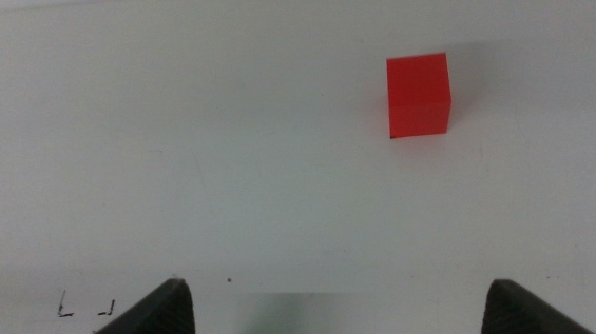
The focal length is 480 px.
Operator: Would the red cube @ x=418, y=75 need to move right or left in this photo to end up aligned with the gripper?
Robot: Left.
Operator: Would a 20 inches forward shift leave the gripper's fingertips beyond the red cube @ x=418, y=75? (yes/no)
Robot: Yes.
